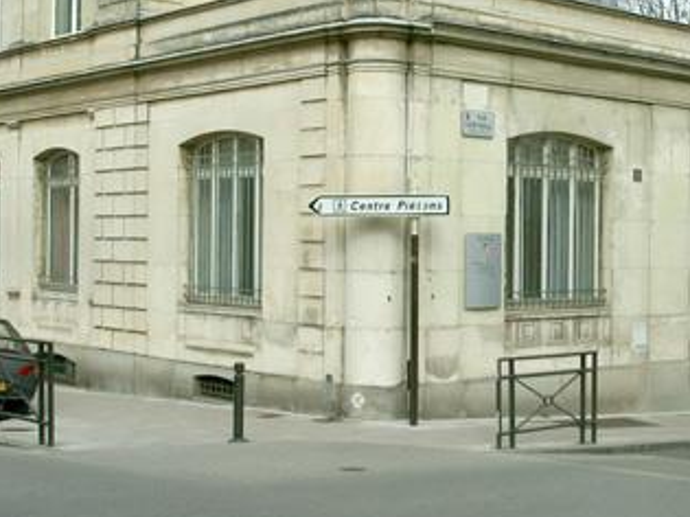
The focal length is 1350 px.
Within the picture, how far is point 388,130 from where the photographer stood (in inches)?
677

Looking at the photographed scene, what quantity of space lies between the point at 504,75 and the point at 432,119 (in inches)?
54.5

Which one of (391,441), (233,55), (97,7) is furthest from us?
(97,7)

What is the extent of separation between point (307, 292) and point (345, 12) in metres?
3.70

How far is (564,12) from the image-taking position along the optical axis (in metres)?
18.9

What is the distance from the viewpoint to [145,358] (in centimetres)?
2169

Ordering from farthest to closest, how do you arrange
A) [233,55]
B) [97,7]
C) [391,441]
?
[97,7]
[233,55]
[391,441]

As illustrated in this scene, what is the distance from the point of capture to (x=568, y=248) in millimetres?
19405

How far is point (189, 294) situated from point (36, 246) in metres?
5.64

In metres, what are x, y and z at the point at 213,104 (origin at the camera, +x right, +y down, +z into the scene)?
(-1.91, -2.26, 19.97)

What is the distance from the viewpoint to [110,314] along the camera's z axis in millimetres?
22658

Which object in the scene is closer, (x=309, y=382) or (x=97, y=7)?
(x=309, y=382)

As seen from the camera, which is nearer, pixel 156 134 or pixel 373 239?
pixel 373 239

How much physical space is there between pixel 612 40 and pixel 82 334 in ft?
33.8

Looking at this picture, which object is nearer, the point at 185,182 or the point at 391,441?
the point at 391,441

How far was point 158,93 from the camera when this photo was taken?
70.0 ft

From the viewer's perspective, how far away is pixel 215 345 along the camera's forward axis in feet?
65.6

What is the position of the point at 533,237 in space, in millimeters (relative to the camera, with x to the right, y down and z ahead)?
(2668, -293, 19042)

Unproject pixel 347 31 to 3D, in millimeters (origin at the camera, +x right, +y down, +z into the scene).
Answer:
(28, -2888, 17198)

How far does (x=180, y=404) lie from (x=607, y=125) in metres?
7.45

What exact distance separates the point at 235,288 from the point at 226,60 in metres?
3.29

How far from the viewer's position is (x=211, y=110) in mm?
20023

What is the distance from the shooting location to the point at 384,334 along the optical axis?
17274 millimetres
